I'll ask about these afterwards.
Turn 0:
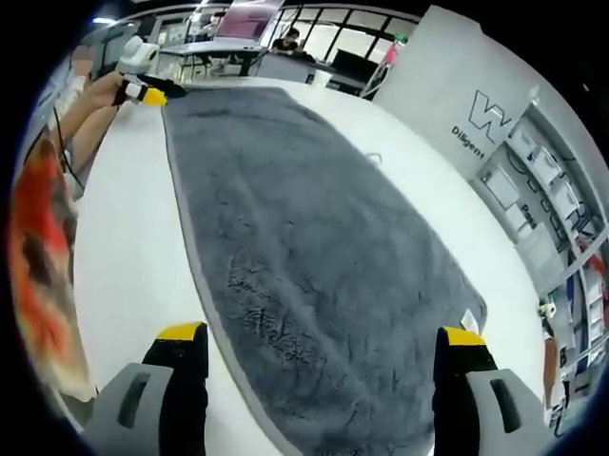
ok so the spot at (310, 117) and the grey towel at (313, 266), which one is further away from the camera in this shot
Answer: spot at (310, 117)
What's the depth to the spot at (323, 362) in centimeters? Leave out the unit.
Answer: 12.9
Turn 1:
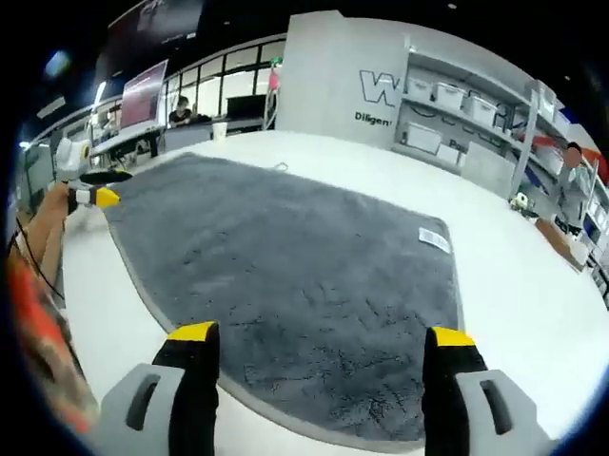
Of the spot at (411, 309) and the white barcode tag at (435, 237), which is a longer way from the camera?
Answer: white barcode tag at (435, 237)
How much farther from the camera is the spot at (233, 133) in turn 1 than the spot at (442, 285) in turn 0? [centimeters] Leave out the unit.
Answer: 200.1
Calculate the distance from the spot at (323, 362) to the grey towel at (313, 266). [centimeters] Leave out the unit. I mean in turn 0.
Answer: 8.4
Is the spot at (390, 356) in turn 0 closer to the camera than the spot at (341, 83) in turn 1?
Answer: Yes
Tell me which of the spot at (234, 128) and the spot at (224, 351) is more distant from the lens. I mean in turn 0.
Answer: spot at (234, 128)
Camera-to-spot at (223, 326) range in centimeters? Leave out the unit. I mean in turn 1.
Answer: 13.0
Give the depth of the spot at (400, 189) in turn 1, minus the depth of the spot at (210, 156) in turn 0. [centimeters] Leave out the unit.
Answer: 21.5
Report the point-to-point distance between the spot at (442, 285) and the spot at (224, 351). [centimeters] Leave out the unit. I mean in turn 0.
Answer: 25.7
